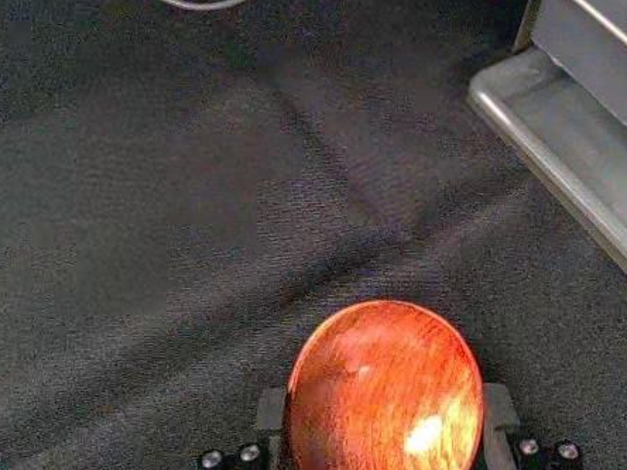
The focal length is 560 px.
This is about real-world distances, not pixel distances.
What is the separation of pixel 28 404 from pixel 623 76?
0.242 m

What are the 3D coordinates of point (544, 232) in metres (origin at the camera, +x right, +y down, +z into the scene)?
(0.097, -0.001, 0.227)

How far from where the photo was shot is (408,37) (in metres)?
0.283

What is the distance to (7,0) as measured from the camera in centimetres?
31.3

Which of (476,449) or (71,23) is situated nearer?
(476,449)

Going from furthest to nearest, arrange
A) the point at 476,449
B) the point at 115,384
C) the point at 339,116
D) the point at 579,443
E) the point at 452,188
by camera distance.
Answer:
the point at 339,116
the point at 452,188
the point at 115,384
the point at 579,443
the point at 476,449

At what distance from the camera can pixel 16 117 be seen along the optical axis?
0.272m

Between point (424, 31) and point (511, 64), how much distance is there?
0.185ft

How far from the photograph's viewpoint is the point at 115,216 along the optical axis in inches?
9.57

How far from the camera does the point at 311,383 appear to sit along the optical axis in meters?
0.166

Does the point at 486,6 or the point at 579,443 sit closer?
the point at 579,443

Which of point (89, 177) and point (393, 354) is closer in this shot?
point (393, 354)

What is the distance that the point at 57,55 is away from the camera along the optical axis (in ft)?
0.953

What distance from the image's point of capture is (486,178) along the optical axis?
0.241 m

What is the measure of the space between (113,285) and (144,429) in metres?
0.059

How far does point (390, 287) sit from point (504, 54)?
142 mm

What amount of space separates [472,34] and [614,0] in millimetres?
114

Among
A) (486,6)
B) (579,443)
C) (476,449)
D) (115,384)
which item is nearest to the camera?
(476,449)

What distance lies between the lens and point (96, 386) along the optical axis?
210mm

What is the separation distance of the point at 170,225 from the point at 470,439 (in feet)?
0.485

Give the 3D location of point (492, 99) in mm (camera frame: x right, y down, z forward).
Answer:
(80, -60, 240)

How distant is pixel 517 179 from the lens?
24.0 cm

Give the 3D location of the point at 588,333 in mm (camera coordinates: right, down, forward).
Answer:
(104, 37, 206)
